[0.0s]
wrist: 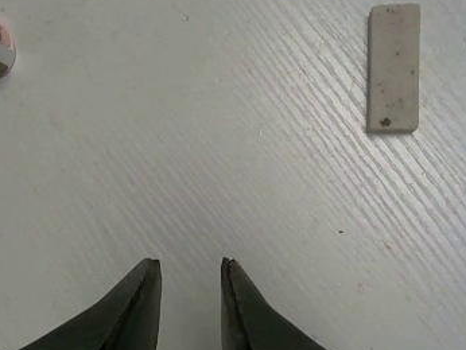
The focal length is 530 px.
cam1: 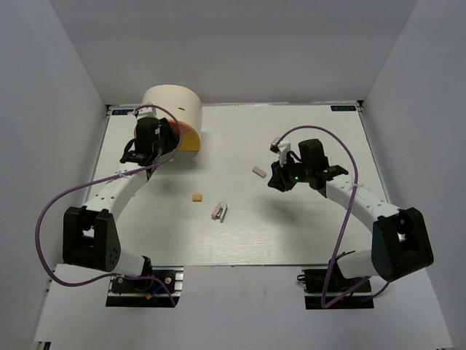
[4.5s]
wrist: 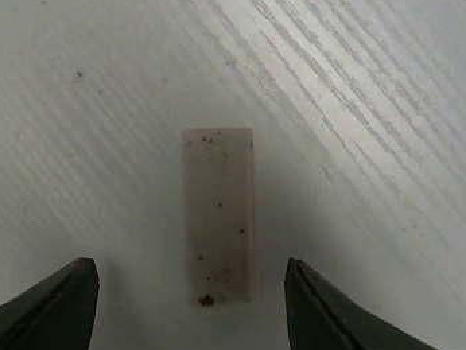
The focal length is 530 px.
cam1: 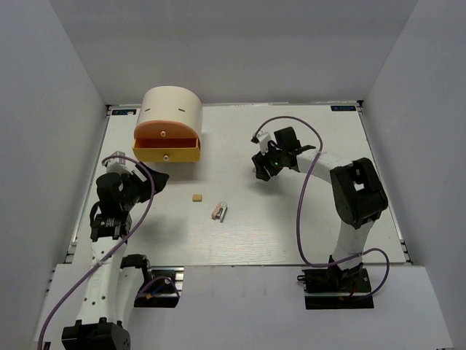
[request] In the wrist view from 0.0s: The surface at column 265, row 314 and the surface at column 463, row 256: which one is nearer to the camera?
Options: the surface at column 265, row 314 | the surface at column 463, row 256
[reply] the surface at column 265, row 314
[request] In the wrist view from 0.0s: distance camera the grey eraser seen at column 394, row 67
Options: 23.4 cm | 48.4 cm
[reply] 23.4 cm
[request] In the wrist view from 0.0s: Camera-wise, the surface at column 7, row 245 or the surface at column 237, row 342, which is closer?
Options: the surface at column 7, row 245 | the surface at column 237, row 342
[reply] the surface at column 237, row 342
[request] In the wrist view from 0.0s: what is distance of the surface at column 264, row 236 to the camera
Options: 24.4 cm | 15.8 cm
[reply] 24.4 cm
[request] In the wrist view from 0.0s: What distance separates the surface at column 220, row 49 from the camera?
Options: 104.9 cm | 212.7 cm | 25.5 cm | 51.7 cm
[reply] 25.5 cm
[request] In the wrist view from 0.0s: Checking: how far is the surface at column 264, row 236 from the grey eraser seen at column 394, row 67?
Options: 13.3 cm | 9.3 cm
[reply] 9.3 cm
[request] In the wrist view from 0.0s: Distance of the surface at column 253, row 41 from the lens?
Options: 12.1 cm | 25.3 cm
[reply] 25.3 cm
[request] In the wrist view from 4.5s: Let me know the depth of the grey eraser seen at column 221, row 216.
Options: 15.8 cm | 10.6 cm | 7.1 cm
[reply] 15.8 cm
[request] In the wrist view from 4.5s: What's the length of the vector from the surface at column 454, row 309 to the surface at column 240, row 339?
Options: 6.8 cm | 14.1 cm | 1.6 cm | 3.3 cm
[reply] 6.8 cm
